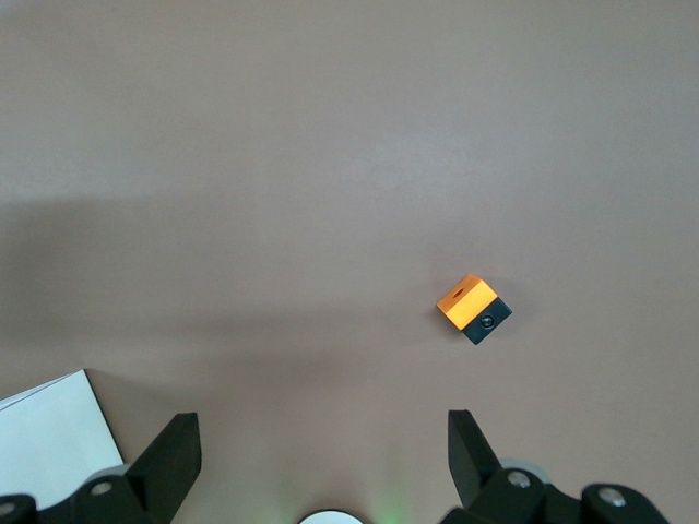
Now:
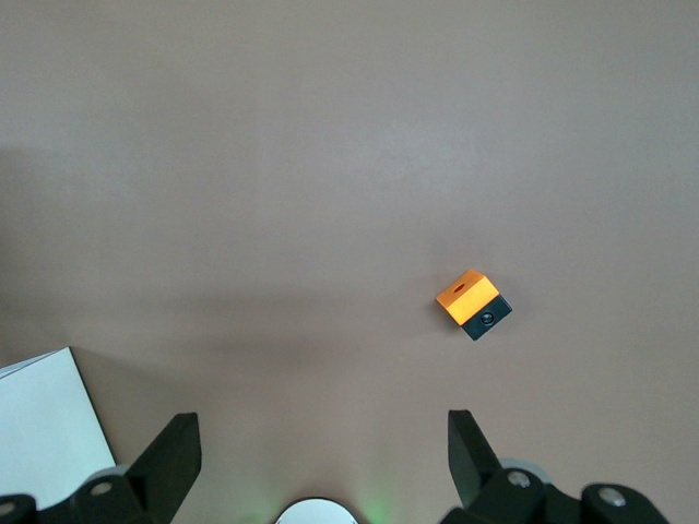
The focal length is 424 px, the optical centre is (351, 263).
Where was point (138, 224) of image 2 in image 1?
[143, 247]
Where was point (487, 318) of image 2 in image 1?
[487, 321]
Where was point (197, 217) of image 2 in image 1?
[199, 238]
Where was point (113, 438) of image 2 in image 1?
[128, 457]
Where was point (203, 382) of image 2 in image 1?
[213, 398]
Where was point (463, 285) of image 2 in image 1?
[462, 290]
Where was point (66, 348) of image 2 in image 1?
[80, 371]
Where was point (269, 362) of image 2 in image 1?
[275, 376]
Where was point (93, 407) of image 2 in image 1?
[108, 427]
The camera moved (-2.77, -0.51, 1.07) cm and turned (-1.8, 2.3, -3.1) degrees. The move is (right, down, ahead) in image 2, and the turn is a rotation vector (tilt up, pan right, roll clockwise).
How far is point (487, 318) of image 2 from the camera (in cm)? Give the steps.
In image 1: (487, 321)
Lens distortion: small
Without the rotation = (487, 321) rotated by (1.8, -2.3, 3.1) degrees = (465, 314)
Parallax in x = 465 - 487 = -22 px
Pixels from centre = 465 - 351 = 114 px
Depth = (focal length * move right - pixels from centre * move ahead) / parallax = (424 * (-2.77) - 114 * 1.07) / (-22) = (-1174.48 - 121.98) / (-22) = -1296.46 / (-22) = 58.9 cm
